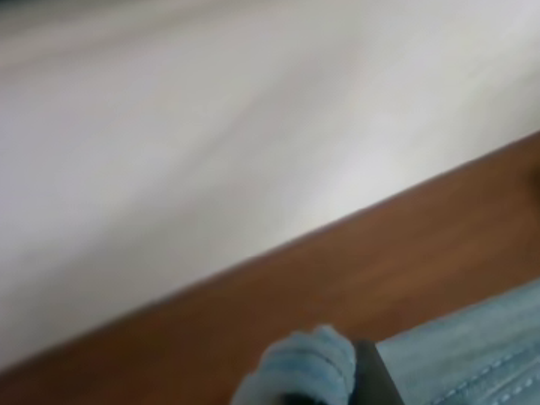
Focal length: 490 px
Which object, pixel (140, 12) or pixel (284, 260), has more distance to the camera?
pixel (284, 260)
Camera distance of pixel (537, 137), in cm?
71.2 centimeters
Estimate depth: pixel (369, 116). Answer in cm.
55.2 centimeters
